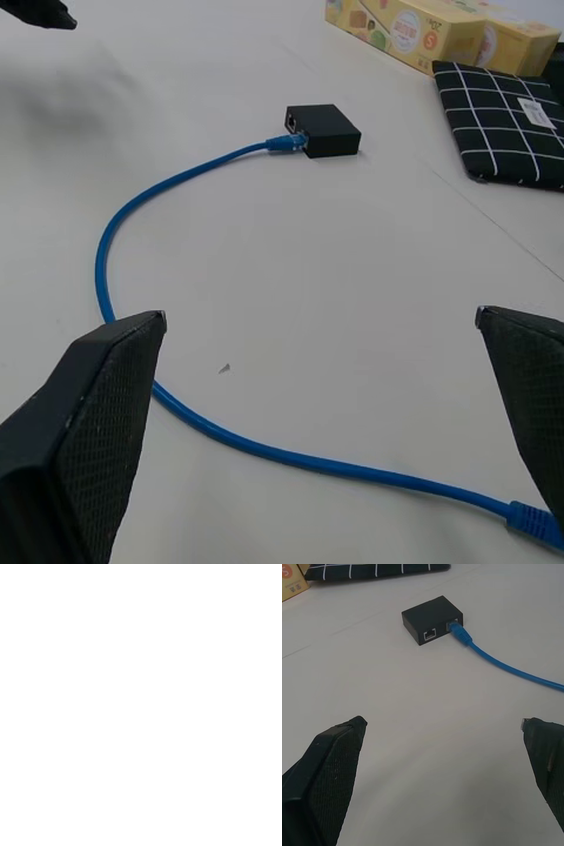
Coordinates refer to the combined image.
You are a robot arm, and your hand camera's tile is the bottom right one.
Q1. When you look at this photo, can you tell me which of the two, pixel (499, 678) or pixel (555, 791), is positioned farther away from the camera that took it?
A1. Pixel (499, 678) lies farther out.

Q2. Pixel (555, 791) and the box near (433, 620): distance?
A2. Estimated: 0.21 m.

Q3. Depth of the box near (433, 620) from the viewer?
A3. Looks like 0.24 m.

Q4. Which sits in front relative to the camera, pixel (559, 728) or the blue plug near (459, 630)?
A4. Pretty sure it's pixel (559, 728).

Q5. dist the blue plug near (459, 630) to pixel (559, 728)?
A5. Somewhere around 0.18 m.

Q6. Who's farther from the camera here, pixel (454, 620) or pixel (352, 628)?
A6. Pixel (352, 628) lies farther out.

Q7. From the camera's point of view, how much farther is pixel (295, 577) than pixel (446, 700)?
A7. The gap is 0.14 m.

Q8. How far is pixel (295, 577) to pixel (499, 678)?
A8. About 0.33 m, straight-line.

